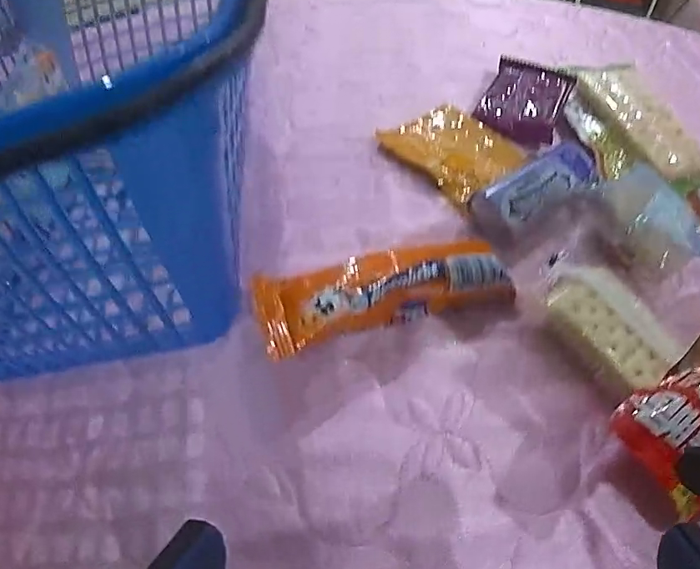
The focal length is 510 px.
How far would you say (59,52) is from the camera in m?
0.27

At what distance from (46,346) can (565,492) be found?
194mm

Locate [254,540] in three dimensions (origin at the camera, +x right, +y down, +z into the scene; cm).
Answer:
(-3.2, 7.6, 14.2)

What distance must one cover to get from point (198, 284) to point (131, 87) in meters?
0.09

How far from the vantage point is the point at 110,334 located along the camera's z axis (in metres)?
0.17

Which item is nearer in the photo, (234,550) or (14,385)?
(234,550)

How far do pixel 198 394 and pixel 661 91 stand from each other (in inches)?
15.29

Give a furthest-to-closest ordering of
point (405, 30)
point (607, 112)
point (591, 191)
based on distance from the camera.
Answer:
1. point (405, 30)
2. point (607, 112)
3. point (591, 191)

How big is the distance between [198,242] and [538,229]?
0.492 feet

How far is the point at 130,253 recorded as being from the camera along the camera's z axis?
14.1 centimetres

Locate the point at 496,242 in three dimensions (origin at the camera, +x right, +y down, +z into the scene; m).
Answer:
(0.064, -0.020, 0.221)

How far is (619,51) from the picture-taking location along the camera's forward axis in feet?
1.21

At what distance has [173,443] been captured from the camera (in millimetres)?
161

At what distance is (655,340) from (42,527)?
23.8 centimetres

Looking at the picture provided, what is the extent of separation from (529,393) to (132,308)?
0.14m

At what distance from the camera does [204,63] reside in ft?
0.31

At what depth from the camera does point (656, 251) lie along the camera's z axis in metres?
0.20

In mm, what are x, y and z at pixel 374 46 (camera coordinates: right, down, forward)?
(11, -171, 338)

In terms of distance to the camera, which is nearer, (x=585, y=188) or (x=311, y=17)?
(x=585, y=188)

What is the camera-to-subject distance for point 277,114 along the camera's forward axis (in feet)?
0.93

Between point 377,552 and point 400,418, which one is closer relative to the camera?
point 377,552

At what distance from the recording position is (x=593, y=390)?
6.95 inches

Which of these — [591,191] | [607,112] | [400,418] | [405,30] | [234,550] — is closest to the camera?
[234,550]
